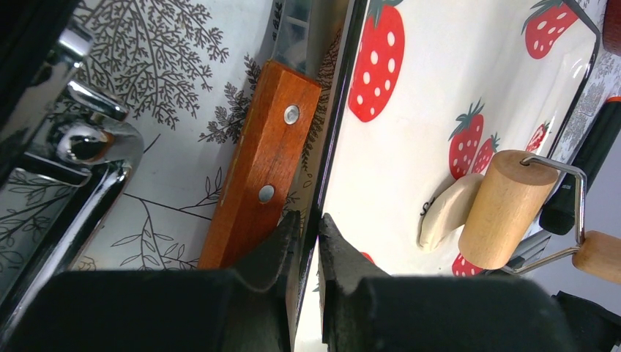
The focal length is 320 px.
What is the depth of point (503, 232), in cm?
23.1
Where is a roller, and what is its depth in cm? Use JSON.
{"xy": [521, 177], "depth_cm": 21.0}
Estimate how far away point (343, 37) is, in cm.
12.1
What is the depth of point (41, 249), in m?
0.085
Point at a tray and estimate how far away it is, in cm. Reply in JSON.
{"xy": [464, 78], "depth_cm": 20.3}
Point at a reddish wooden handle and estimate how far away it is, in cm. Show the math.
Position in the image: (263, 164)
Edge pixels: (231, 162), (291, 182)
Span in pixels = √((291 - 231)² + (182 - 162)²) = 63 px
Physical span ≈ 2.4 cm
Depth = focal length · physical span / span in pixels = 320 · 2.4 / 63 = 12.2 cm
